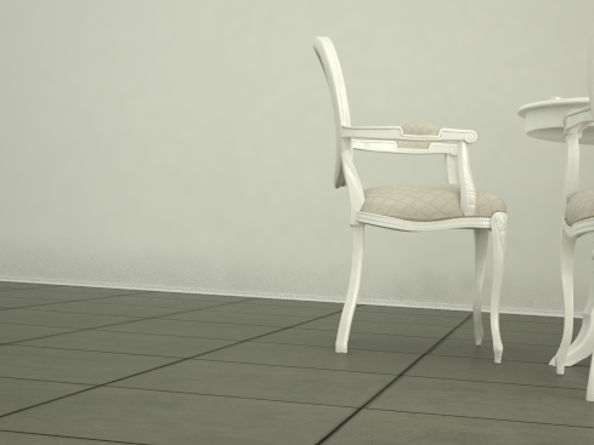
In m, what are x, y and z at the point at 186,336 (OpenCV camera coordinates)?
(-0.38, 0.39, 3.75)

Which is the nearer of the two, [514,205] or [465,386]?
[465,386]

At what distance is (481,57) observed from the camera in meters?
5.89

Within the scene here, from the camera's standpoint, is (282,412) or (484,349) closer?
(282,412)

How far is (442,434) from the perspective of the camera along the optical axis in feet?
6.92

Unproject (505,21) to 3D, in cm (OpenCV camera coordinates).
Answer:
(116, -111, 586)

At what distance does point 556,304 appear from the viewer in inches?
227

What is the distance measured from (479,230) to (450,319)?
4.37 feet

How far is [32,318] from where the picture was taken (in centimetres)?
416

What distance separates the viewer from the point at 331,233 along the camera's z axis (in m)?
6.07

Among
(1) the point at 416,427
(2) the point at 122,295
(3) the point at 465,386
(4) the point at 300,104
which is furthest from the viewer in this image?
(4) the point at 300,104

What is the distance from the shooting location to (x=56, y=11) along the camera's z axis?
6495 mm

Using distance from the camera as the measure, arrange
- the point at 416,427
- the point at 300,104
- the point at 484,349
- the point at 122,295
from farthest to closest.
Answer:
the point at 300,104 → the point at 122,295 → the point at 484,349 → the point at 416,427

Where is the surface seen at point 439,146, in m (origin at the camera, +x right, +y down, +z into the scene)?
(0.52, -0.28, 3.92)

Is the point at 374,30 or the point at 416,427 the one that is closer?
the point at 416,427

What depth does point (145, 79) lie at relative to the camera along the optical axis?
20.8ft

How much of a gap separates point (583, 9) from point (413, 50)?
95 centimetres

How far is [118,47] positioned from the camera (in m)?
6.39

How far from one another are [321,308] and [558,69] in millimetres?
1844

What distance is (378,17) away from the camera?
6027mm

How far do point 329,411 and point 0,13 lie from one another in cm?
496

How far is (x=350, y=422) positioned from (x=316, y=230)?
3911 millimetres

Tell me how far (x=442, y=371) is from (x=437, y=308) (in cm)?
280
